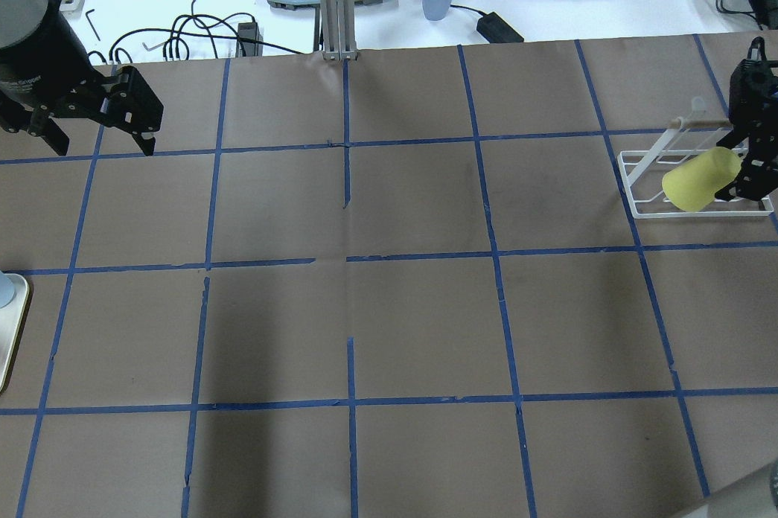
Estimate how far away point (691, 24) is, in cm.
115.6
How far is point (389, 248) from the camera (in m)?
0.89
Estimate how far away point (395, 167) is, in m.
0.95
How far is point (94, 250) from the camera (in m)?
0.91
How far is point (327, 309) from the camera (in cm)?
85.1
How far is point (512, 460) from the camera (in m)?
0.74
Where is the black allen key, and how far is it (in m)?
(87, 13), 1.292 m
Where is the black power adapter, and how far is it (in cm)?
(490, 25), 116.2 cm
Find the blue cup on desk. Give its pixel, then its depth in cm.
(433, 10), 118.3 cm
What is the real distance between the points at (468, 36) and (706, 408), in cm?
87.6
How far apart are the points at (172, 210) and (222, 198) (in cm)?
9.3
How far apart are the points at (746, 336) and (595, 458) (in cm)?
31.6
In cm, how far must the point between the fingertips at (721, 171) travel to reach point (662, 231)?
14.2
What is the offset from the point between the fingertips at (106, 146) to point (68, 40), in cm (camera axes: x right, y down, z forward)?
3.0, -5.1, -13.5
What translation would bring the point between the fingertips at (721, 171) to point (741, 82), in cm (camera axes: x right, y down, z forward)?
-7.7, -8.0, -13.7
